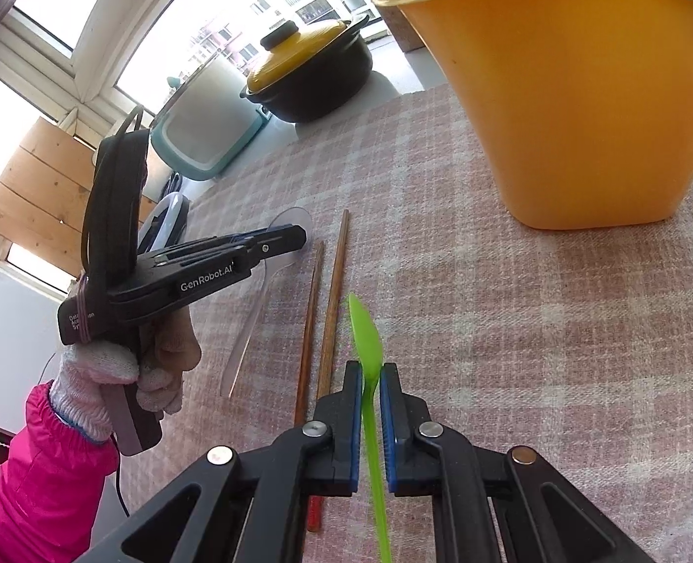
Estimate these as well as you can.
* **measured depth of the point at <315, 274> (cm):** 22
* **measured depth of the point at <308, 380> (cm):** 18
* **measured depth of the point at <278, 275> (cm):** 24
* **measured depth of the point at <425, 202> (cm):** 19
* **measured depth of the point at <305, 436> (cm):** 7
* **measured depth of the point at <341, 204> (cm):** 24
